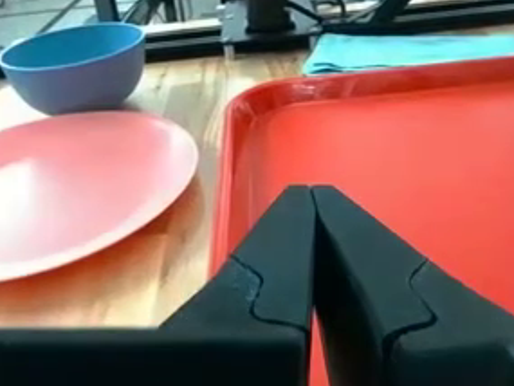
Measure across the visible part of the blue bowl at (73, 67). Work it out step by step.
Real size ≈ 13.3 cm
Edges: (5, 77), (143, 61)
Size in pixels = sqrt((143 - 5)^2 + (77 - 61)^2) = 139 px
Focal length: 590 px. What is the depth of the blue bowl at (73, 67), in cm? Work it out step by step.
Depth = focal length * real size / size in pixels = 590 * 13.3 / 139 = 56.5 cm
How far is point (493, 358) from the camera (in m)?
0.040
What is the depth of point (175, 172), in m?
0.477
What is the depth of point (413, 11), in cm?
79.3
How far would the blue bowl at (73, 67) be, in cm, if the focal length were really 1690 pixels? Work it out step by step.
Depth = focal length * real size / size in pixels = 1690 * 13.3 / 139 = 161.7 cm
